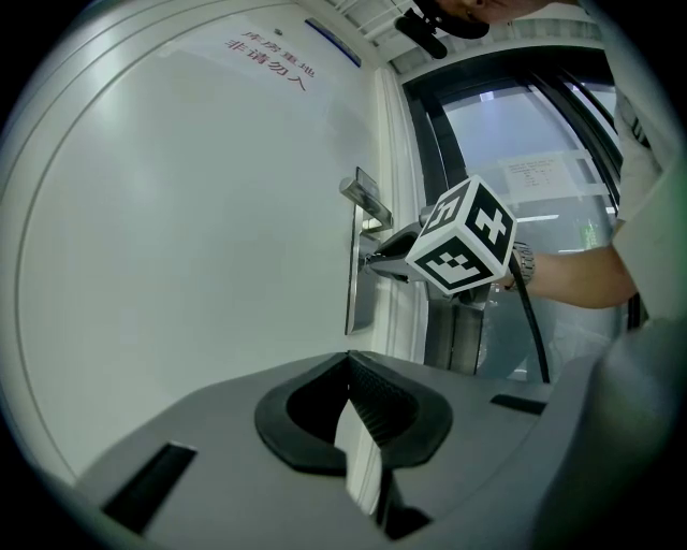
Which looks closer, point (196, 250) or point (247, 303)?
point (196, 250)

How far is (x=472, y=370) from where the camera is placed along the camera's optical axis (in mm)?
468

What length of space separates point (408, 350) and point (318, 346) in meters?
0.235

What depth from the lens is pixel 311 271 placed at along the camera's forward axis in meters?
0.220

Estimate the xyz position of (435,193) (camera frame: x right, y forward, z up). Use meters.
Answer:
(0.379, 0.585, 0.337)

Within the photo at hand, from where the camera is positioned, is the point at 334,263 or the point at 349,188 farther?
the point at 334,263

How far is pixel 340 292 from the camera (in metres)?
0.260

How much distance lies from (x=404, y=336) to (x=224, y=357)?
331mm

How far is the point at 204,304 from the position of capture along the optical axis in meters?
0.124

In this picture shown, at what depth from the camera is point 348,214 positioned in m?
0.280

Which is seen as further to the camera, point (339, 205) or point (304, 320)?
point (339, 205)

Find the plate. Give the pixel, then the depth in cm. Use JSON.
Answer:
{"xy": [351, 280], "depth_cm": 27.6}

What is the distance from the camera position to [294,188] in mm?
201

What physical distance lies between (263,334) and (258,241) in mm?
105

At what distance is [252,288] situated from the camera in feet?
0.529

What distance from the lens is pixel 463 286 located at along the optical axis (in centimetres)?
13.1

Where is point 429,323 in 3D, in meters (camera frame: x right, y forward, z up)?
(0.298, 0.515, -0.171)

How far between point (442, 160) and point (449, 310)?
0.714m
